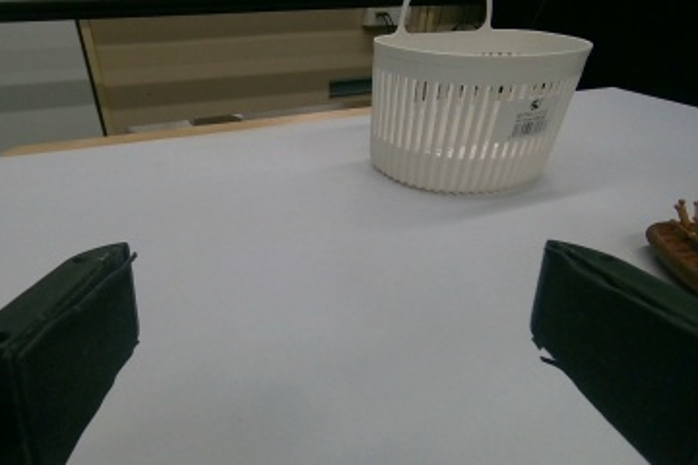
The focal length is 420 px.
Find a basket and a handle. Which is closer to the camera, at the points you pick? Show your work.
Basket: pixel (472, 88), depth ≈ 27.4 cm
Handle: pixel (402, 31), depth ≈ 34.0 cm
Comparison: 27.4 < 34.0
Answer: basket
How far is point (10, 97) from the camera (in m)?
1.22
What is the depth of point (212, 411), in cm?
16.7
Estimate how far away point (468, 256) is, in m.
0.26
